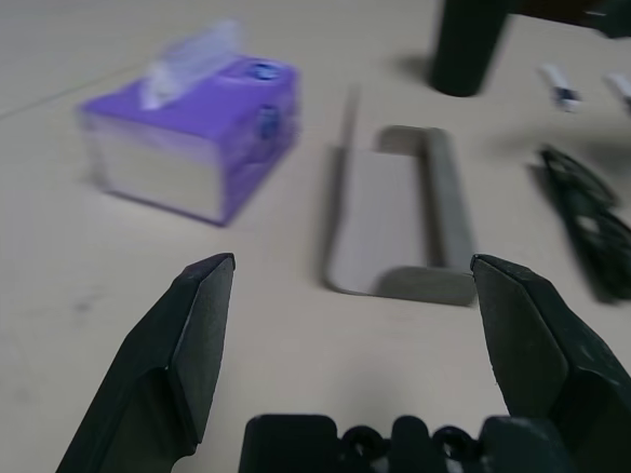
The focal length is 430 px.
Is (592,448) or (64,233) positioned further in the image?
(64,233)

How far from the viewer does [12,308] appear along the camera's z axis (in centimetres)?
22.9

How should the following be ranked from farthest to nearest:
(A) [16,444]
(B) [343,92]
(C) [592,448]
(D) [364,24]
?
(D) [364,24], (B) [343,92], (A) [16,444], (C) [592,448]

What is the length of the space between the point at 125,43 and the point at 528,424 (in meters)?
0.607

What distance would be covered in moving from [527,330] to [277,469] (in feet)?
0.207

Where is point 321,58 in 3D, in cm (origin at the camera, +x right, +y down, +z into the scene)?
(0.7, -21.9, 52.6)

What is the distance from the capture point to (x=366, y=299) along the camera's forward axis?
0.242m

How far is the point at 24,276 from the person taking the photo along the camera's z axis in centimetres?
24.6

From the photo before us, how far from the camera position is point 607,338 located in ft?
0.742

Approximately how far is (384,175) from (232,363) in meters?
0.183

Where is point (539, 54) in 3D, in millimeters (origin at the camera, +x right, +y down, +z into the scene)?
(306, -249, 575)

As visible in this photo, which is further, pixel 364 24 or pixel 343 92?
pixel 364 24

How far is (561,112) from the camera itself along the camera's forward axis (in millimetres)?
443

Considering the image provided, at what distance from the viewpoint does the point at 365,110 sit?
0.425 metres

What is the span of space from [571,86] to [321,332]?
0.463 meters

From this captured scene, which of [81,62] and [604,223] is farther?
[81,62]

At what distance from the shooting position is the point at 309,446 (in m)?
0.060

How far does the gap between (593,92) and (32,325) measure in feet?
1.907

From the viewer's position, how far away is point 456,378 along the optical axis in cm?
20.6

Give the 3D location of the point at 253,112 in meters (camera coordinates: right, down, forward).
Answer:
(-0.040, -0.079, 0.275)

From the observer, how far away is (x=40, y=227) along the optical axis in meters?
0.278

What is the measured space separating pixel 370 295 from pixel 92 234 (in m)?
0.180

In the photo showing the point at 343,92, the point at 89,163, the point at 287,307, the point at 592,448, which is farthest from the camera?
the point at 343,92
